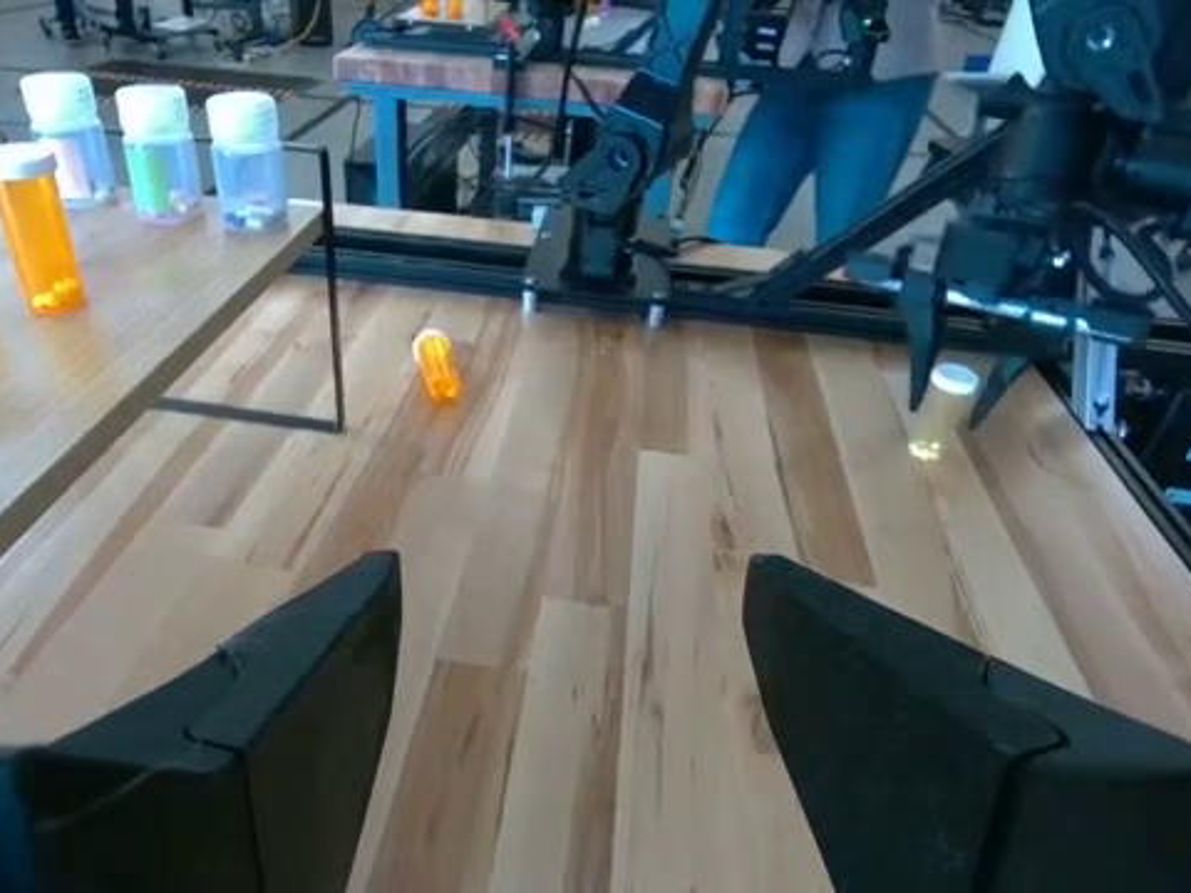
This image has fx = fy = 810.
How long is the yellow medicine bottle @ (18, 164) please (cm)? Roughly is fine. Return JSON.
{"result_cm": 7}

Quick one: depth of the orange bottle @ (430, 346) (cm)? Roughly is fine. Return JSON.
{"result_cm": 58}

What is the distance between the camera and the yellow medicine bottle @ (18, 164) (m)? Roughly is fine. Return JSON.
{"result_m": 0.30}

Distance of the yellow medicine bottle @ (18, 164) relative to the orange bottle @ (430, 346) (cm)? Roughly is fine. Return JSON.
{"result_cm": 31}

